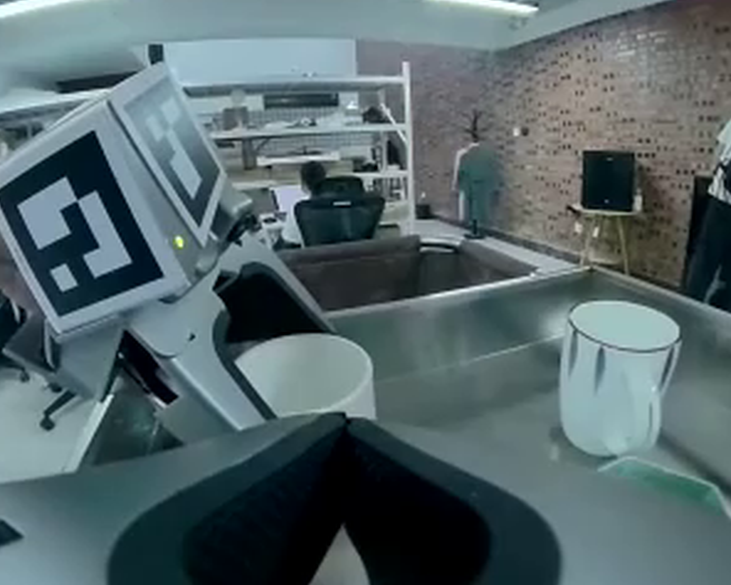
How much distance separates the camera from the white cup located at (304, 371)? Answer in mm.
228 mm
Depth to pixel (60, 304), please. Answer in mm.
113 mm
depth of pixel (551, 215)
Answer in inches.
147.4 in
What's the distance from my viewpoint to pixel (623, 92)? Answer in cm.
258.2 cm
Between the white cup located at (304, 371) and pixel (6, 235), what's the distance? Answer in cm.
17.1 cm
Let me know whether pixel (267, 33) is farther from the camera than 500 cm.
no
